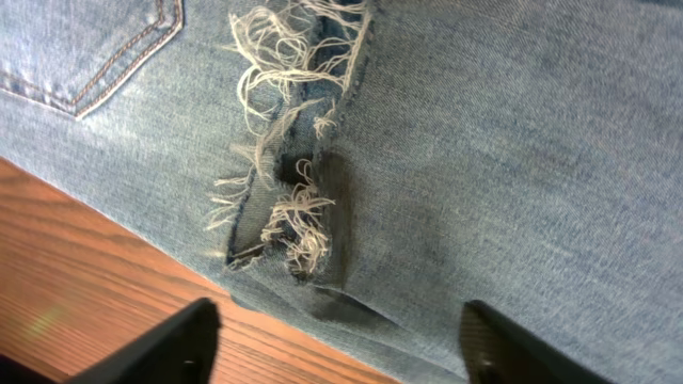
Range to the denim near (496, 159)?
A. 5.9 inches
B. 1.4 inches
C. 0.7 inches
D. 2.9 inches
A
Is the denim near (496, 159) leftward or rightward of the gripper?
A. left
B. right
B
In its own camera frame, must the tool tip rise or drop to point straight at the denim near (496, 159)?
A. up
B. down
A
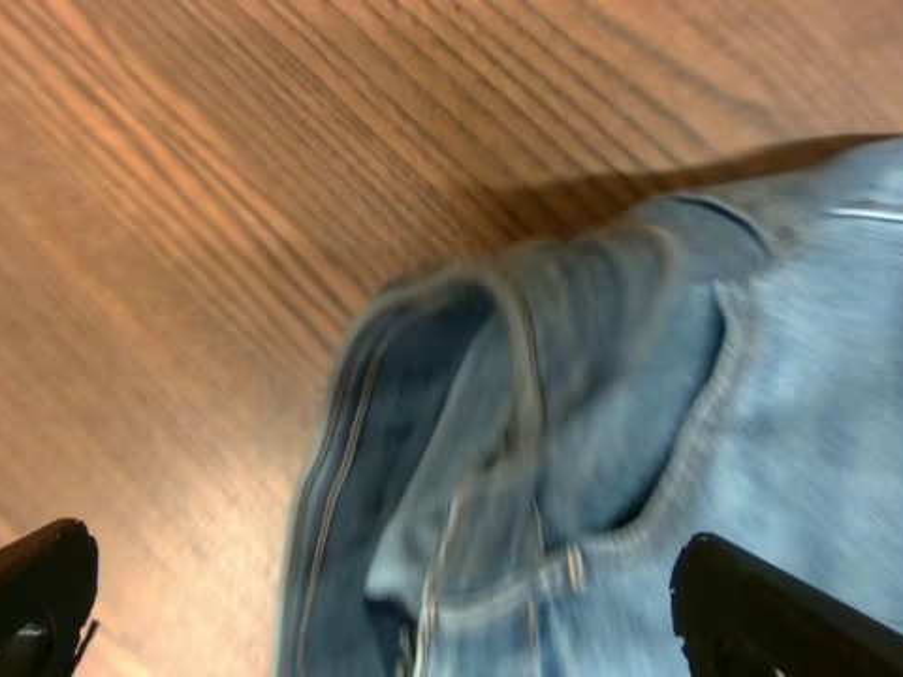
Range to the denim near (702, 369)?
A. 7.2 inches
B. 15.6 inches
A
Is the denim near (702, 369) leftward or rightward of the gripper?
A. left
B. right
B
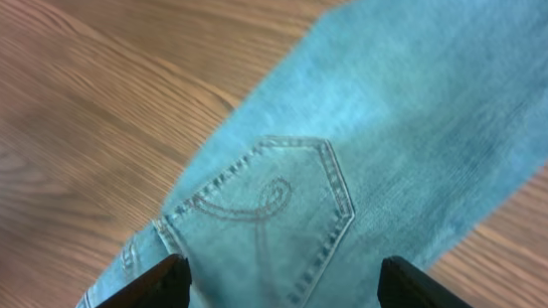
Range to the denim near (437, 87)?
A. 15.7 inches
B. 6.1 inches
C. 9.8 inches
C
Is the denim near (437, 87) leftward or rightward of the gripper?
A. right
B. left
A
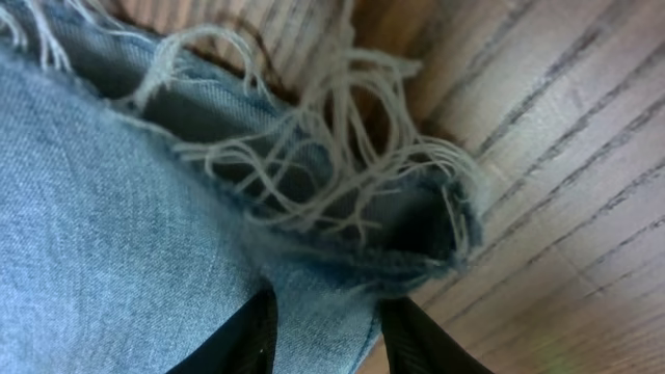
Range to the denim near (137, 255)?
A. 3.7 inches
B. 2.0 inches
A
Is the denim near (137, 255) leftward or rightward of the gripper?
A. right
B. left
B
